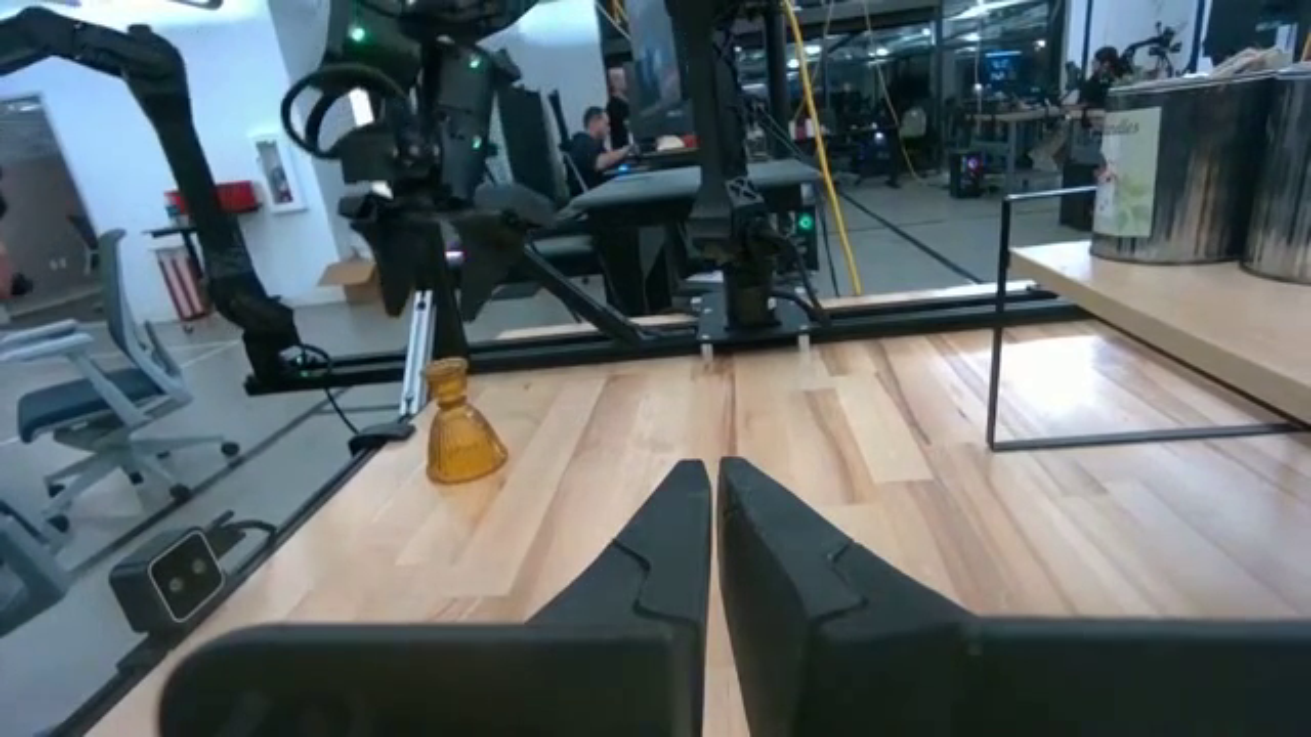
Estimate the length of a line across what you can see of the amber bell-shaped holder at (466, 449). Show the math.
Real span ≈ 9.9 cm
Edges: (464, 358), (467, 479)
Apparent span = √((467 - 464)² + (479 - 358)²) = 121 px
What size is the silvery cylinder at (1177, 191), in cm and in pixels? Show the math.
Real span ≈ 9.0 cm
Edges: (1169, 262), (1192, 79)
Apparent span = √((1192 - 1169)² + (262 - 79)²) = 184 px
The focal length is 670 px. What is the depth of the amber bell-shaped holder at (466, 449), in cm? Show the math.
Distance from the camera = focal length · real span / apparent span = 670 · 9.9 / 121 = 54.8 cm
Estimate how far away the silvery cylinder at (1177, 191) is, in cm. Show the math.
Distance from the camera = focal length · real span / apparent span = 670 · 9.0 / 184 = 32.8 cm
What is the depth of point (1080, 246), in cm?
41.1
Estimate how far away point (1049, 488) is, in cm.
42.6
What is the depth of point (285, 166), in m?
4.944
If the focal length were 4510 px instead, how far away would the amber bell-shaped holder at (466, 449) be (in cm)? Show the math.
Distance from the camera = focal length · real span / apparent span = 4510 · 9.9 / 121 = 369.0 cm
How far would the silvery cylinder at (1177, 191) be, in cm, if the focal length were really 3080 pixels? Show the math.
Distance from the camera = focal length · real span / apparent span = 3080 · 9.0 / 184 = 150.7 cm
